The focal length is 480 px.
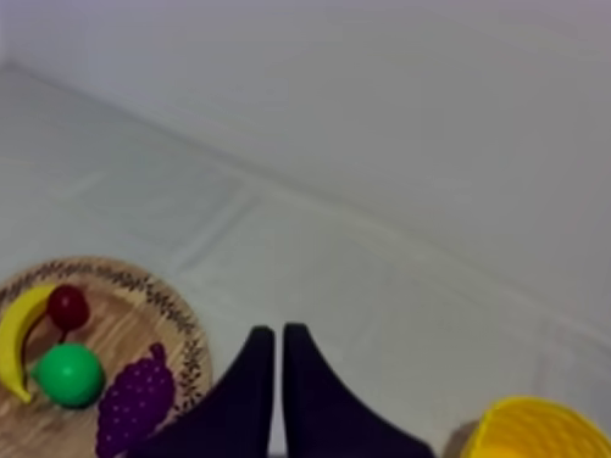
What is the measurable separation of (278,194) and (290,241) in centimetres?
8.8

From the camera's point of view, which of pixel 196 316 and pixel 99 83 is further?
pixel 99 83

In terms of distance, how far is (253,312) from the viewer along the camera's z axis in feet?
1.738

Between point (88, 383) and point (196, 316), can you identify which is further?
point (196, 316)

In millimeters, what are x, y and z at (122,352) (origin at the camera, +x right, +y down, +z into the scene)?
(-194, 132, 466)

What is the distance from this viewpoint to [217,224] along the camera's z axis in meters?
0.610

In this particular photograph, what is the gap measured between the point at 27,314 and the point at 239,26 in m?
0.440

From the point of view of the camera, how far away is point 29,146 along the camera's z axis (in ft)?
2.156

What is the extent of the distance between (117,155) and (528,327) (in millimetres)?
633

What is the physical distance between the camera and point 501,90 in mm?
478

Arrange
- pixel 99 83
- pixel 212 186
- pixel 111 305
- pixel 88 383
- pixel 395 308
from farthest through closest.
pixel 99 83, pixel 212 186, pixel 395 308, pixel 111 305, pixel 88 383

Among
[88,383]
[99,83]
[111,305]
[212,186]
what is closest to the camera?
[88,383]

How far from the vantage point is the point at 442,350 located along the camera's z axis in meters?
0.531

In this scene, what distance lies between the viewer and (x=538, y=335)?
56.0 cm

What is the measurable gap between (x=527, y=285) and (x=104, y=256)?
1.812ft

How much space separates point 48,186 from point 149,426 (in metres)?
0.399

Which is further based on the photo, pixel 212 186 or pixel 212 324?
pixel 212 186

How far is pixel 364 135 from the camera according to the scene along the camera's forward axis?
593 millimetres

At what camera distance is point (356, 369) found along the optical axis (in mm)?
499

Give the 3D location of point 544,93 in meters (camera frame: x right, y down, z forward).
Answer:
(0.261, -0.149, 0.456)

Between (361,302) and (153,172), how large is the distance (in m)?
0.347

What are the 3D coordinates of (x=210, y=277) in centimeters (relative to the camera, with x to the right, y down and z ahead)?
(-11.2, 5.7, 55.2)

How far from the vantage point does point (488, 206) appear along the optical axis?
565mm
